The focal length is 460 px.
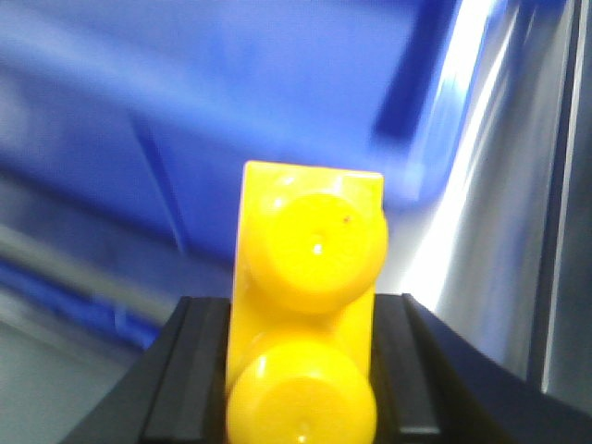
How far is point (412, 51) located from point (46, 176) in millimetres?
364

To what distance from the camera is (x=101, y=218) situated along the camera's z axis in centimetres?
34.8

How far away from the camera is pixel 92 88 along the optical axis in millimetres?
217

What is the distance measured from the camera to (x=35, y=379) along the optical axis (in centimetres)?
113.7

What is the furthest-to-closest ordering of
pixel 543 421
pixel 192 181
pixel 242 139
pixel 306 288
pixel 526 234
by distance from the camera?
pixel 526 234 → pixel 192 181 → pixel 242 139 → pixel 306 288 → pixel 543 421

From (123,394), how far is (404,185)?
142 mm

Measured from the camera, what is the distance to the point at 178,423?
0.07 metres

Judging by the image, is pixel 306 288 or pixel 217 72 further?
pixel 217 72

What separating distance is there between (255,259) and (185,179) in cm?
19.2

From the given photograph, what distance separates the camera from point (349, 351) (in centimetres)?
9.4

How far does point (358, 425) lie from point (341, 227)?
35 millimetres

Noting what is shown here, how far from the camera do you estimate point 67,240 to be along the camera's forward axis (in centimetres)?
33.7

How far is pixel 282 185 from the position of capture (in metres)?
0.09

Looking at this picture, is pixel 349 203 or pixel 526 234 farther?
pixel 526 234

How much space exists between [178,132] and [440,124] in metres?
0.13

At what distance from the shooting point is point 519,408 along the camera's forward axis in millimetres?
65

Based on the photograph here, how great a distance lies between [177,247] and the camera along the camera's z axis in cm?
33.6

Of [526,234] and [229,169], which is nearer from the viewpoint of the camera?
[229,169]

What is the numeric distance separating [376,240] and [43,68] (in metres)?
0.20

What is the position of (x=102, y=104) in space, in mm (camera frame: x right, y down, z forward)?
(-98, -52, 235)

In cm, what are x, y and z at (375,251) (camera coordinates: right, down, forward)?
(1.5, 0.8, 8.5)

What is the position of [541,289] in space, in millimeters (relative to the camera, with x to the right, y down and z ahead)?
(178, 60, 334)

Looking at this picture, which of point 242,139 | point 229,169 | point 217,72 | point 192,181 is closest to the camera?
point 242,139
